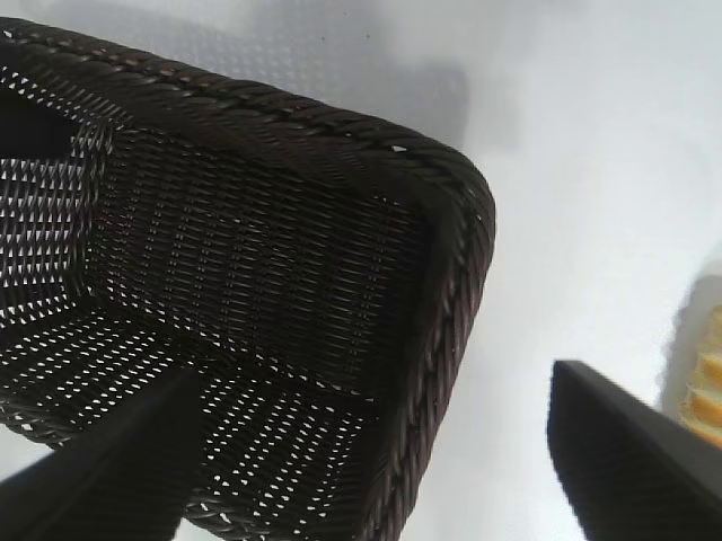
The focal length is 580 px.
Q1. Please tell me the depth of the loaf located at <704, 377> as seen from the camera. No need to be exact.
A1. 25cm

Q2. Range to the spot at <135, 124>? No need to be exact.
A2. 35cm

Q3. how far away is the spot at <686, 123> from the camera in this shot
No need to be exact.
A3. 27cm

